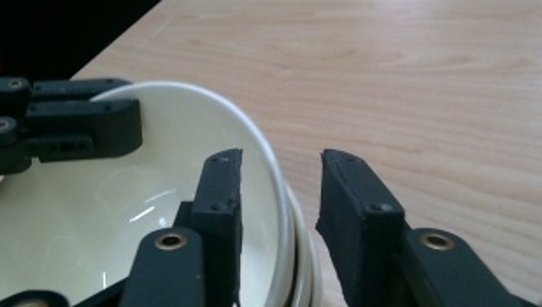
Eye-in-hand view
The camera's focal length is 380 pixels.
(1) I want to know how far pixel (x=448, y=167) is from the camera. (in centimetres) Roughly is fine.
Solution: Approximately 23 cm.
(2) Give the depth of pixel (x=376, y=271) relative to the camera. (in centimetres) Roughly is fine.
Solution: Approximately 8 cm.
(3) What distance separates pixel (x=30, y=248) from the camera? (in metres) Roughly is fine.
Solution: Approximately 0.16 m.
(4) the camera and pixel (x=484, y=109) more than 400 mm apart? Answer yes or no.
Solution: No.
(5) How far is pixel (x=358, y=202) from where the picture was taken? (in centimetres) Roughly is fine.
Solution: Approximately 8 cm.
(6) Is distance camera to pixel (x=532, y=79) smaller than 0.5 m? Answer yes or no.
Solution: Yes.
